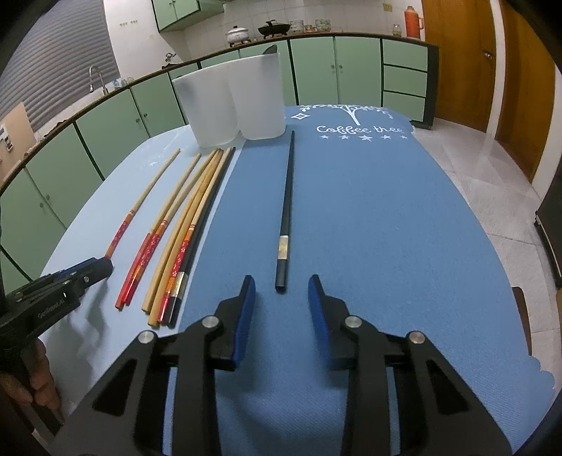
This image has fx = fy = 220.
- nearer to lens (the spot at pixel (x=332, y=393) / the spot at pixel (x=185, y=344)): the spot at pixel (x=185, y=344)
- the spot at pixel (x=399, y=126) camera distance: 27.2 centimetres
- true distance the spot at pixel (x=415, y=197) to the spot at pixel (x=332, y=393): 16.9 centimetres
